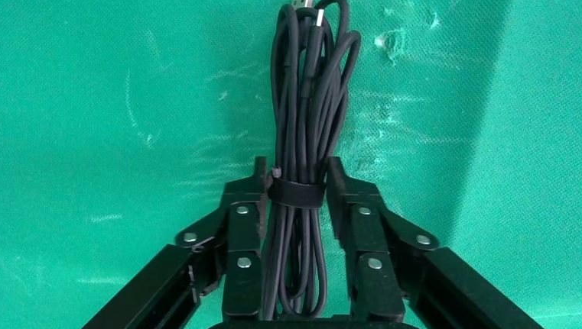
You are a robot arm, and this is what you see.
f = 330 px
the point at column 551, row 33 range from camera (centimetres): 15.9
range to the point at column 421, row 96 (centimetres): 16.7
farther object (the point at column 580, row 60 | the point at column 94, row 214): point at column 94, row 214
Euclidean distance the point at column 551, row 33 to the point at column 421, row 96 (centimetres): 6.4
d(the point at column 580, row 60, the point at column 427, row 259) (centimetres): 13.9
